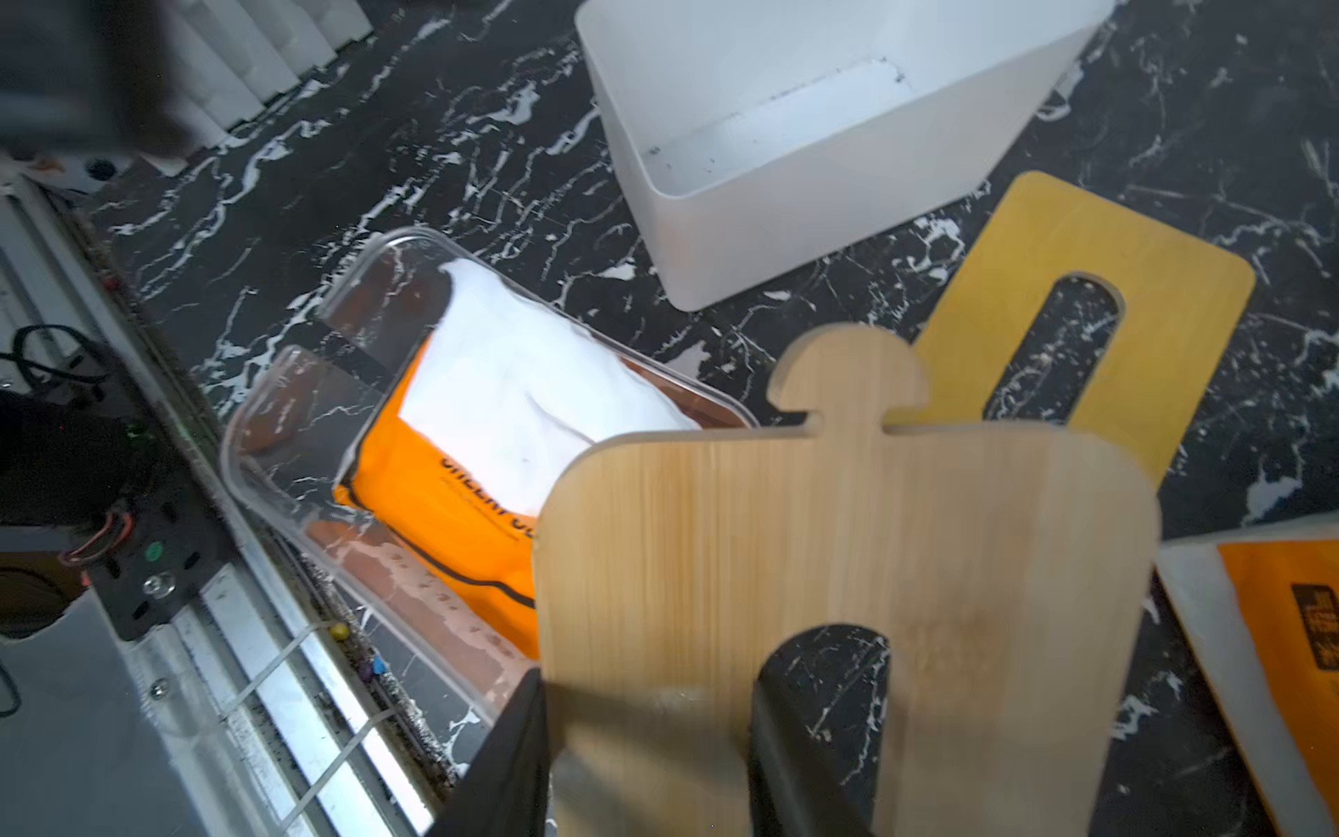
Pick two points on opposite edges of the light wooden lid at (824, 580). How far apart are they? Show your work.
True size ≈ 12.3 cm
Edges: (535, 580), (1149, 580)
Size in pixels = 1149 - 535 = 614 px
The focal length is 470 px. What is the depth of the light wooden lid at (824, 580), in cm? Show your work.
Depth = focal length × true size / size in pixels = 470 × 12.3 / 614 = 9.4 cm
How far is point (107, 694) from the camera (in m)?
0.260
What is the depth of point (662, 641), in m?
0.100
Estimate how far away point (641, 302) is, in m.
0.294
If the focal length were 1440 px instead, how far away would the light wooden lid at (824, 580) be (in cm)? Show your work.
Depth = focal length × true size / size in pixels = 1440 × 12.3 / 614 = 28.8 cm
